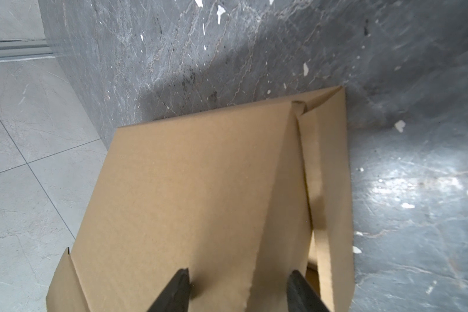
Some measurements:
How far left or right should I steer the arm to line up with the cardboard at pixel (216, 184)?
Left: 0.5 inches
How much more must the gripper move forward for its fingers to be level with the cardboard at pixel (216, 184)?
1.1 inches
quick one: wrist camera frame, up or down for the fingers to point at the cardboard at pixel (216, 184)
Up
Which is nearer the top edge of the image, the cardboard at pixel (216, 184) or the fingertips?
The cardboard at pixel (216, 184)
